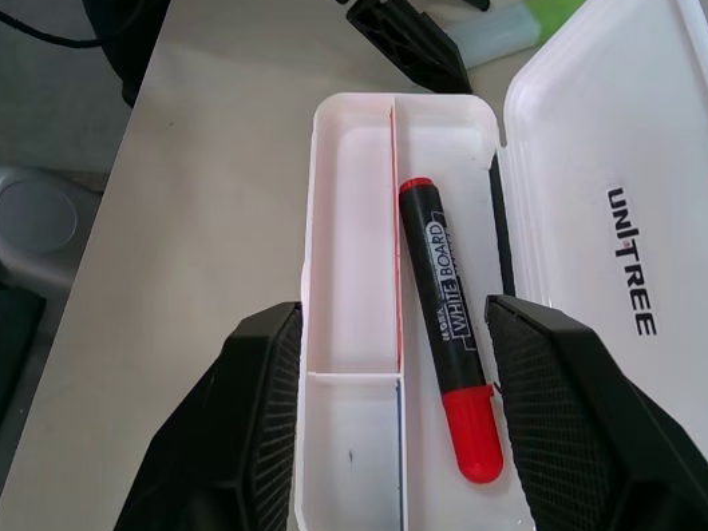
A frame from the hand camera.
**Question:** What's the 3D distance the red marker @ x=450, y=337 to the spot at x=349, y=254?
**Answer:** 5.8 centimetres

**Question:** Is the spot at x=238, y=261 more than 29 centimetres from where the picture was taken? (yes/no)
**Answer:** no

**Question:** Tell me which of the spot at x=704, y=195 and the spot at x=536, y=359 is more distant from the lens.
**Answer:** the spot at x=704, y=195

**Question:** Which of the red marker @ x=450, y=337 and the spot at x=62, y=183 is the camera farther from?
**Answer:** the spot at x=62, y=183

**Question:** How far is the spot at x=704, y=195 away from the spot at x=536, y=359?
**Answer:** 10.4 centimetres

**Question:** What's the depth of the spot at x=190, y=226 in this frame?
**Answer:** 24.0 centimetres

**Question:** How far does the spot at x=387, y=19 lie from the point of view of this shot?
**Answer:** 24.1 centimetres

